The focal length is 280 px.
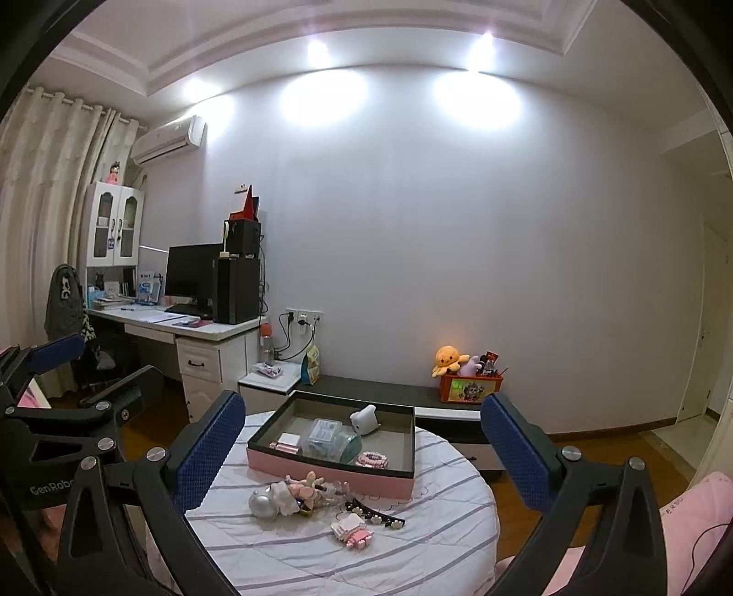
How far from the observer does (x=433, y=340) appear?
158.4 centimetres

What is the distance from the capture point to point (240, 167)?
1.66m

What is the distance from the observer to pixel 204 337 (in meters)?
1.22

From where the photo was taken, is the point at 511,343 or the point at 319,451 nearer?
the point at 319,451

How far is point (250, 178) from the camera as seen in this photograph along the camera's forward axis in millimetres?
1655

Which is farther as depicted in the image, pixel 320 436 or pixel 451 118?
pixel 451 118

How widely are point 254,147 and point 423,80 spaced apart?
126.2cm

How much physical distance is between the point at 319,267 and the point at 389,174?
2.289ft

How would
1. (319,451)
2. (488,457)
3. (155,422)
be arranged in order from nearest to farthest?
1. (319,451)
2. (488,457)
3. (155,422)

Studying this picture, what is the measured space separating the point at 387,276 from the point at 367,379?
627 mm

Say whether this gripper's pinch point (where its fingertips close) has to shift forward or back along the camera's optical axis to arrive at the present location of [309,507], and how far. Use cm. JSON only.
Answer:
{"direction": "forward", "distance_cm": 19.9}

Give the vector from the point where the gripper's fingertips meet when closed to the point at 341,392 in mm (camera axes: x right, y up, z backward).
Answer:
(-106, -385, -1357)

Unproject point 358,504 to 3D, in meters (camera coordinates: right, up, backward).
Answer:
(-0.003, -0.280, -0.348)

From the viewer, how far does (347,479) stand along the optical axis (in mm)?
383

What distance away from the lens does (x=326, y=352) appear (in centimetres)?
170.0

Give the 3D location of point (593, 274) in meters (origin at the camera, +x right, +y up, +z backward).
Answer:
(1.510, 0.257, -1.354)

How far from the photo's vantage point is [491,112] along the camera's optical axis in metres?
1.35

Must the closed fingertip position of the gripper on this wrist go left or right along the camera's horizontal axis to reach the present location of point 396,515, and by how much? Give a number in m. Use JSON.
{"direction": "right", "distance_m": 0.052}

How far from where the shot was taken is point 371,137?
1502 mm

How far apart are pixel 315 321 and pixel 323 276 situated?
27.2 centimetres

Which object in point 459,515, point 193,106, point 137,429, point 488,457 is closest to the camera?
point 459,515

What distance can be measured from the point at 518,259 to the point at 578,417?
1.23 metres

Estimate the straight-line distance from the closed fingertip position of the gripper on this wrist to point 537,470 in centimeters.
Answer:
8.5

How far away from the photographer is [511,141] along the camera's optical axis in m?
1.36

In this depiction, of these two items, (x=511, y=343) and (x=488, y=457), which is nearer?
(x=488, y=457)

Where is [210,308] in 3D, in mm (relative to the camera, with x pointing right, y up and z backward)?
(-981, 34, -1660)

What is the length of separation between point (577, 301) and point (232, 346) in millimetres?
2041
